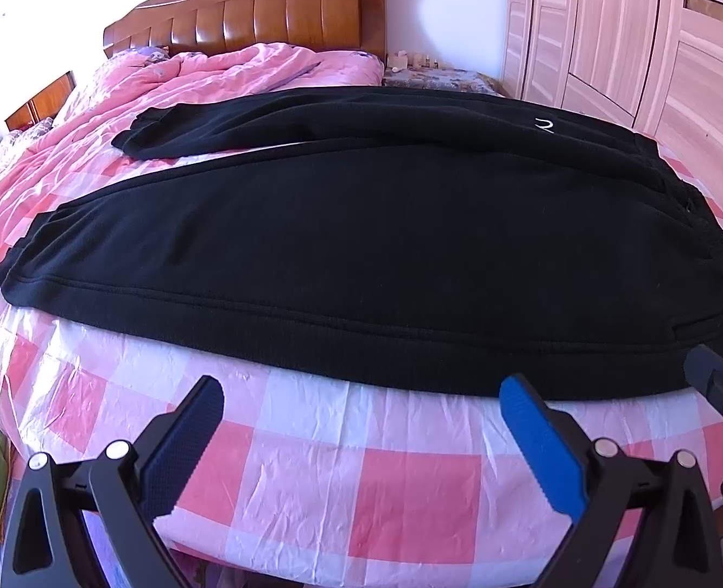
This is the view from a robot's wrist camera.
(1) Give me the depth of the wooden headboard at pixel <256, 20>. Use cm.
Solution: 118.7 cm
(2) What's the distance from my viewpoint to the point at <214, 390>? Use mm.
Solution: 104 mm
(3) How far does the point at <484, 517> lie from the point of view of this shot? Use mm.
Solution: 125 mm
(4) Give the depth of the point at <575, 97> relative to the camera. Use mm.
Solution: 730 mm
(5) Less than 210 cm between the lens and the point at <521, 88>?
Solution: yes
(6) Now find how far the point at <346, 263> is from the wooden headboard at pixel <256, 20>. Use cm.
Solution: 173.3 cm
